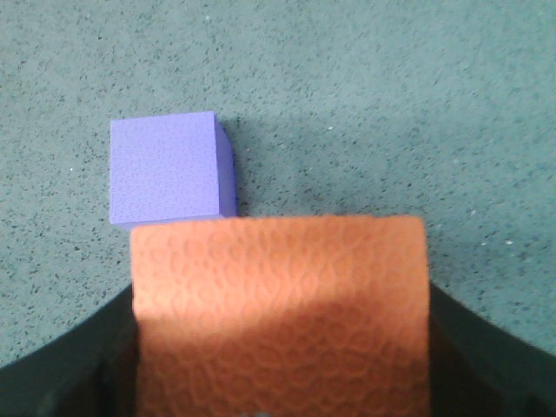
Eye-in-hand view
1. Where along the depth axis is the spot at pixel (345,376), counting from the camera?
0.083 m
2. For the log: distance between the spot at pixel (328,321) and the spot at pixel (215,175)?
0.158 m
3. Give me the range from the camera to the spot at pixel (341,20).
0.319 m
4. How much distance separates the camera from the spot at pixel (17,134)?
0.314 m
5. dist the spot at pixel (345,376) to the spot at pixel (490,23)?
0.308 m
6. What depth does the camera see the spot at pixel (328,321) at?
0.083 m
